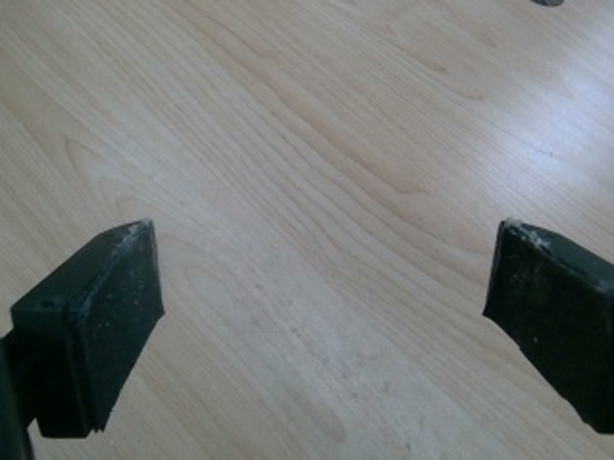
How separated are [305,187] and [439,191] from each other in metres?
0.086

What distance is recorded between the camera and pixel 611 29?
1.239ft

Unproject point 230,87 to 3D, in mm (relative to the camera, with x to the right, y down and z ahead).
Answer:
(-52, -97, 282)

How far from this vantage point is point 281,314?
215 mm

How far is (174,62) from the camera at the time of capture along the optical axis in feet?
0.937

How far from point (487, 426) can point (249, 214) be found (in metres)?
0.164

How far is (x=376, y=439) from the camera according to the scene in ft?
0.637

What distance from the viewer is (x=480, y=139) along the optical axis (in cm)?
29.3

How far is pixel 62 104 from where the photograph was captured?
0.843ft

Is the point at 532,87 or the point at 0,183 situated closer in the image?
the point at 0,183

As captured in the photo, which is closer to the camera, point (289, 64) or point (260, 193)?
point (260, 193)

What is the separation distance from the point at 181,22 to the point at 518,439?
0.337 m

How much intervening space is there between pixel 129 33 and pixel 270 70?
4.05 inches

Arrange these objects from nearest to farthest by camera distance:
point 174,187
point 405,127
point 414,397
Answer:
point 414,397, point 174,187, point 405,127

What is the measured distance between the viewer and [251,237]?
23.3 cm

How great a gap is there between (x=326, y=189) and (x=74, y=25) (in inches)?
8.44

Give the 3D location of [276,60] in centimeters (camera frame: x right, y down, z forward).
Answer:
(-2.2, -12.2, 30.0)

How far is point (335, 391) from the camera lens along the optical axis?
7.93 inches

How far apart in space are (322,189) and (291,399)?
0.120 meters

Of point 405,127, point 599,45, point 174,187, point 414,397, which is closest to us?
point 414,397

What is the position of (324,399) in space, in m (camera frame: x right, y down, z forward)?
(0.008, 0.081, 0.199)

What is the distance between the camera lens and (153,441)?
0.594ft
